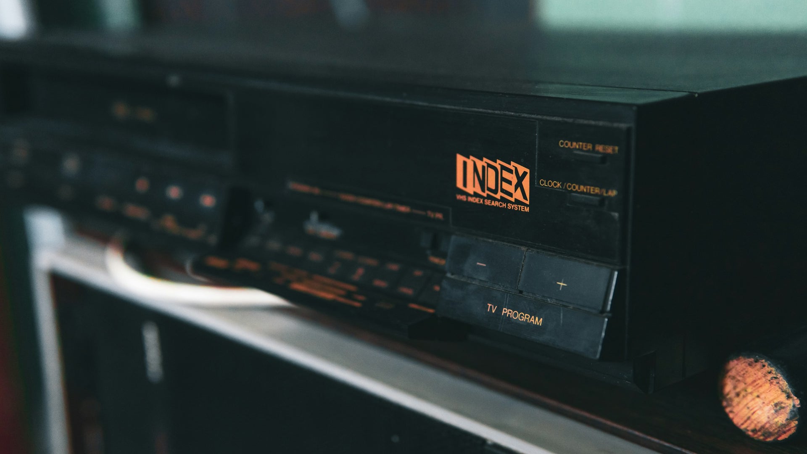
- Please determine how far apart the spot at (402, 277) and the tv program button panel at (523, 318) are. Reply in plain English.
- As the crow flies, the spot at (402, 277) to the tv program button panel at (523, 318) is 5.5 centimetres.
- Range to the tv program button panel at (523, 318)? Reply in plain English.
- The estimated depth of the tv program button panel at (523, 318) from the camera is 30.9 centimetres.
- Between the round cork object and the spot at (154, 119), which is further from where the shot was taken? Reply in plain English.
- Of the spot at (154, 119) and the round cork object, the more distant from the viewpoint is the spot at (154, 119).
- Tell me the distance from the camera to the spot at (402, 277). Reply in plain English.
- The camera's distance to the spot at (402, 277) comes out to 35.3 centimetres.
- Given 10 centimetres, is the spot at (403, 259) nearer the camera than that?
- no
